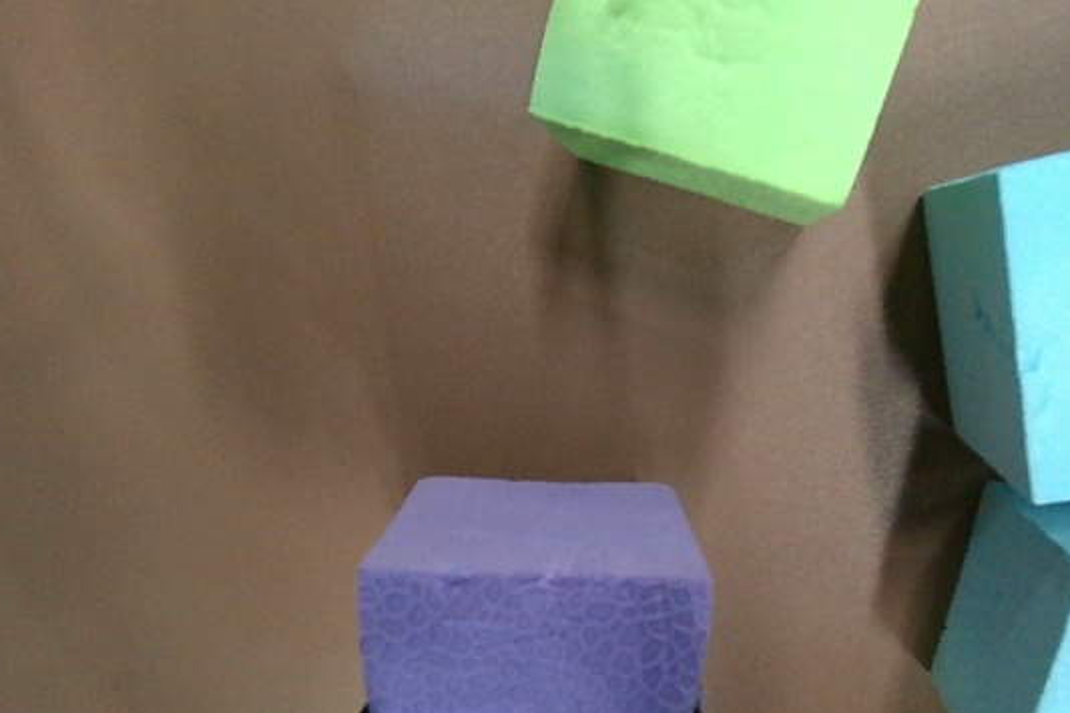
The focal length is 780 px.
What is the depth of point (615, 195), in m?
0.197
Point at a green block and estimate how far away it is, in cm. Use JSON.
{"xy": [727, 83], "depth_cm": 13.5}
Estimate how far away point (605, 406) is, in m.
0.212
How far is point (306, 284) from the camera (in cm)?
21.7
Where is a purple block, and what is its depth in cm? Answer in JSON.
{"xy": [535, 615], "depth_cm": 12.5}
